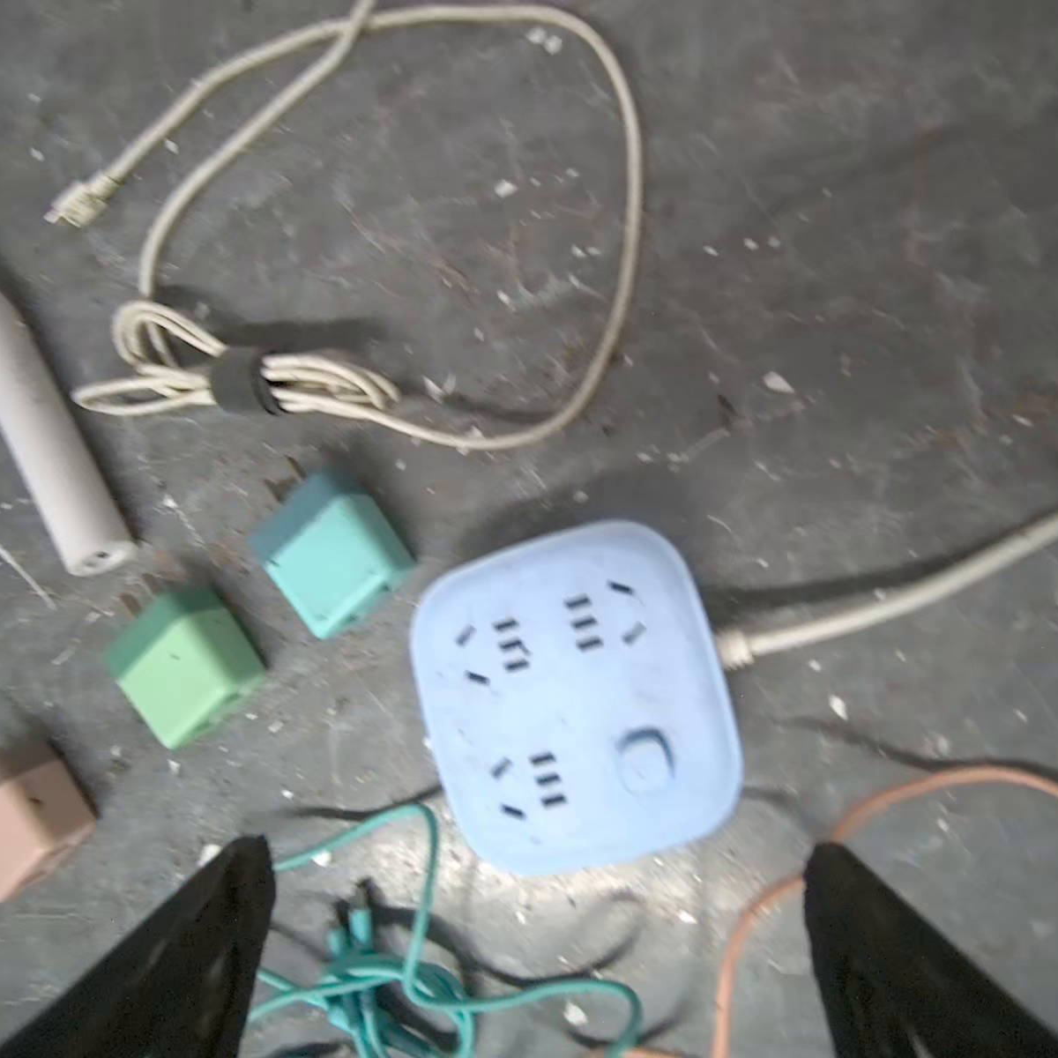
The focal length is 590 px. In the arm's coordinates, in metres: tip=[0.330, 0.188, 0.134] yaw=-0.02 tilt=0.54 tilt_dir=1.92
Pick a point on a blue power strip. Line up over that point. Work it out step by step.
Blue power strip: at (577, 696)
Spot straight below the gripper: (609, 715)
Error right in the image ≈ -0.010 m
Error up in the image ≈ 0.005 m
Image right, in the arm's axes = (cos(yaw), sin(yaw)) = (cos(-0.02), sin(-0.02)) = (1.000, -0.020)
Image up, in the arm's axes = (-sin(yaw), cos(yaw)) = (0.020, 1.000)
Move = error right × image right + error up × image up = -0.010 × (1.000, -0.020) + 0.005 × (0.020, 1.000) = (-0.010, 0.005) m
New position = tip + move = (0.330, 0.188) + (-0.010, 0.005) = (0.320, 0.193) m
Distance to move = √((-0.010)² + 0.005²) = 0.011 m
Lined up before moving (within 0.02 m)? 0.011 < 0.02, so yes
